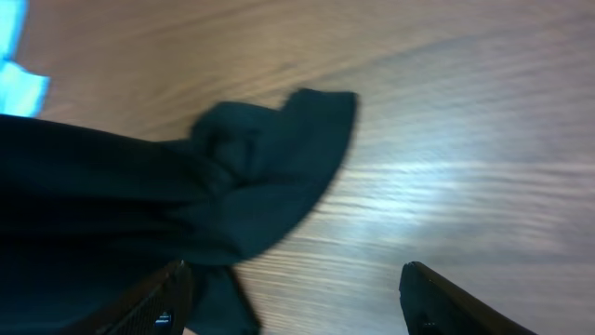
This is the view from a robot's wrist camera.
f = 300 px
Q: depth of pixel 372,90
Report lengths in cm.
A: 30.2 cm
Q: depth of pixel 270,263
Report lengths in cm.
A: 31.0 cm
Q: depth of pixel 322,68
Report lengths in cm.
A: 32.6 cm
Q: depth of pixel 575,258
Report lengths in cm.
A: 22.3 cm
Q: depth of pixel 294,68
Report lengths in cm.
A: 33.9 cm
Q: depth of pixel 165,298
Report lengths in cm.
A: 7.7 cm
